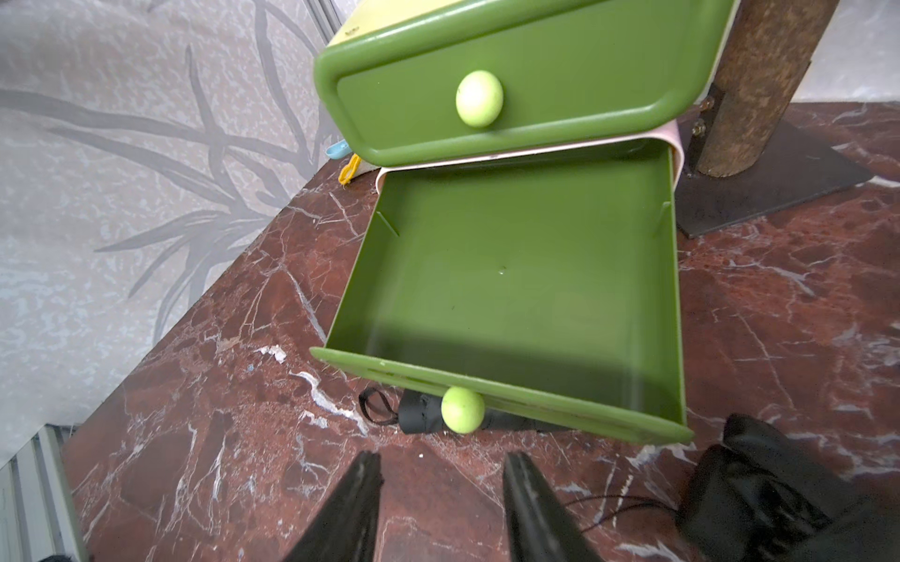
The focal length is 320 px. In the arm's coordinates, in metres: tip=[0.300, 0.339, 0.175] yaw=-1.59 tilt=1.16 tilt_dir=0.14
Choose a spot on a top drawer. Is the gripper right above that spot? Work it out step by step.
Top drawer: pixel (535, 92)
Spot straight below the gripper: (522, 513)
Offset right in the picture ≈ 0.056 m
Offset up in the picture ≈ 0.150 m
Picture right, in the arm's axes = (cos(yaw), sin(yaw)) = (cos(-1.59), sin(-1.59)) = (-0.019, -1.000)
Picture up, in the arm's axes = (-sin(yaw), cos(yaw)) = (1.000, -0.019)
Move = offset right · picture right + offset up · picture up = 0.056 · (-0.019, -1.000) + 0.150 · (1.000, -0.019) = (0.149, -0.059) m
Target = tip + move = (0.300, 0.339) + (0.149, -0.059) = (0.449, 0.280) m
Length of the move = √(0.149² + (-0.059)²) = 0.160 m
Lined up (within 0.02 m)? 0.160 ≥ 0.02, so no
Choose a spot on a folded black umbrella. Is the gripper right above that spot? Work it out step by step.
Folded black umbrella: pixel (418, 410)
Spot straight below the gripper: (522, 513)
Offset right in the picture ≈ -0.062 m
Offset up in the picture ≈ 0.057 m
Picture right, in the arm's axes = (cos(yaw), sin(yaw)) = (cos(-1.59), sin(-1.59)) = (-0.019, -1.000)
Picture up, in the arm's axes = (-sin(yaw), cos(yaw)) = (1.000, -0.019)
Move = offset right · picture right + offset up · picture up = -0.062 · (-0.019, -1.000) + 0.057 · (1.000, -0.019) = (0.058, 0.061) m
Target = tip + move = (0.300, 0.339) + (0.058, 0.061) = (0.358, 0.400) m
Length of the move = √(0.058² + 0.061²) = 0.084 m
Lined up (within 0.02 m)? 0.084 ≥ 0.02, so no
